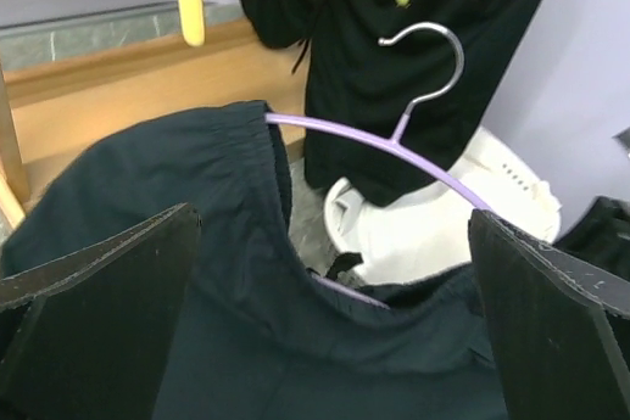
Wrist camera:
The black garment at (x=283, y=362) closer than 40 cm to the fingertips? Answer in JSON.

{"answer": true}

